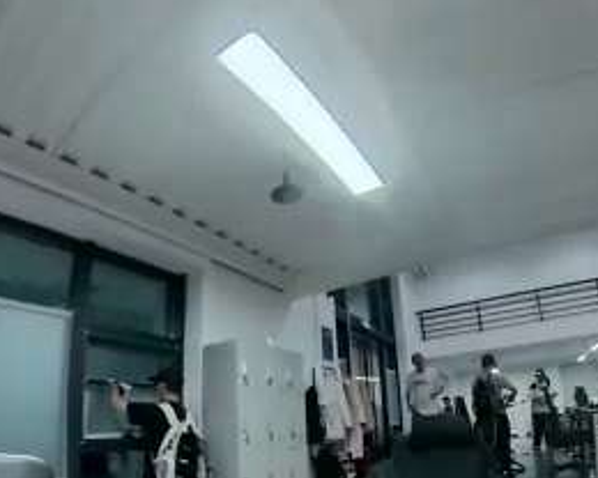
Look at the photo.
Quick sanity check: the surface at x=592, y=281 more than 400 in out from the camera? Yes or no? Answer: no
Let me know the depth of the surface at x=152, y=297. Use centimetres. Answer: about 294.5 cm
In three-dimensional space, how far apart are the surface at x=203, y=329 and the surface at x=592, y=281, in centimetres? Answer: about 495.7 cm
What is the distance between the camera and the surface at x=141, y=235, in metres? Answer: about 2.634 m
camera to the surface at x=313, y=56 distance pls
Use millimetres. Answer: about 1769 mm
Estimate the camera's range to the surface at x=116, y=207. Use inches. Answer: about 97.0 in
